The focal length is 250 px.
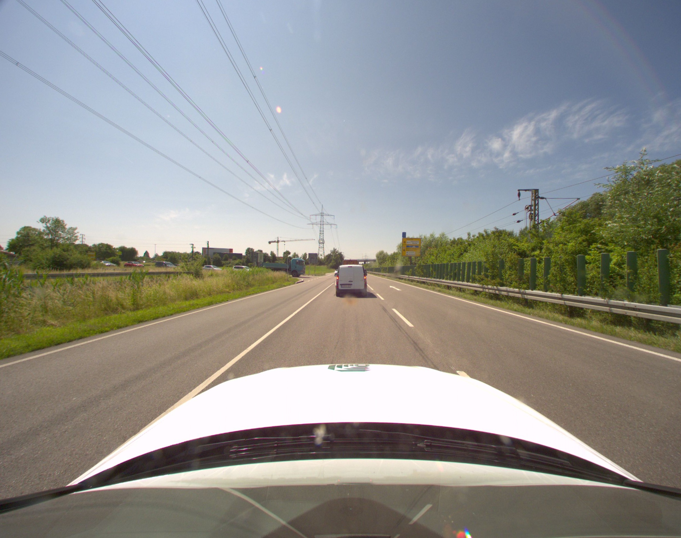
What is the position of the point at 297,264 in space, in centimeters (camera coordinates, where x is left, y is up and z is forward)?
(857, 47, 4588)

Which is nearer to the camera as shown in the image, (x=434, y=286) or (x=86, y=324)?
(x=86, y=324)

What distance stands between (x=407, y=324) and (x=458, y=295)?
335 inches

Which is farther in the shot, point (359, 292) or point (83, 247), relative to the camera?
point (83, 247)

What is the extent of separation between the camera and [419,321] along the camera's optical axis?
7.23 metres

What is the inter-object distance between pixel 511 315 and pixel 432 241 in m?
27.4

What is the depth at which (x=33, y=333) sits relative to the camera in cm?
600

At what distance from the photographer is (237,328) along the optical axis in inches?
261

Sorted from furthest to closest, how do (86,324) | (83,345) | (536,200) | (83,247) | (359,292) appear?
(83,247)
(536,200)
(359,292)
(86,324)
(83,345)

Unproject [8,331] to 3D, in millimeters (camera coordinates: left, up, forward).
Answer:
(8082, -1511, 6105)

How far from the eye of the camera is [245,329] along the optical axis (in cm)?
654

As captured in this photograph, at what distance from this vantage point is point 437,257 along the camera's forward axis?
2869cm

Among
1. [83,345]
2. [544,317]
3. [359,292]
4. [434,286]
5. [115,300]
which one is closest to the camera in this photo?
[83,345]

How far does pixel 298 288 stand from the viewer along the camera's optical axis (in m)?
20.5

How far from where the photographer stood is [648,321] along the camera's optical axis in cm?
580

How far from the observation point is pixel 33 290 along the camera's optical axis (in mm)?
8094

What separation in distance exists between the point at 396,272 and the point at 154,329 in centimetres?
3355

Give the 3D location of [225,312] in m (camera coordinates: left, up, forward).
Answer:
(4.36, -1.62, 9.30)

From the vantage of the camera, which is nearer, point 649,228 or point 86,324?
point 86,324

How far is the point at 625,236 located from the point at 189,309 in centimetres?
1593

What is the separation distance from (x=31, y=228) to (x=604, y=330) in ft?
327

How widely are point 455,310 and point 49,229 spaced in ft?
264

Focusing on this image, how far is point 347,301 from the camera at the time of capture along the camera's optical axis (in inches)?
466
